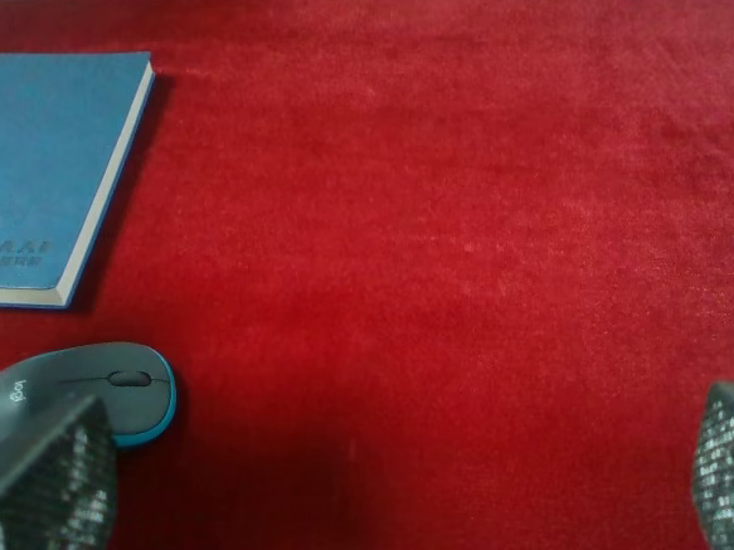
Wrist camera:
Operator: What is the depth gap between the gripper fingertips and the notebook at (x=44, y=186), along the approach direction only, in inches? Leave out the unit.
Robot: 13.6
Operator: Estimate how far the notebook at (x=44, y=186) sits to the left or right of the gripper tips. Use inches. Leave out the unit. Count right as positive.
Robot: -8.0
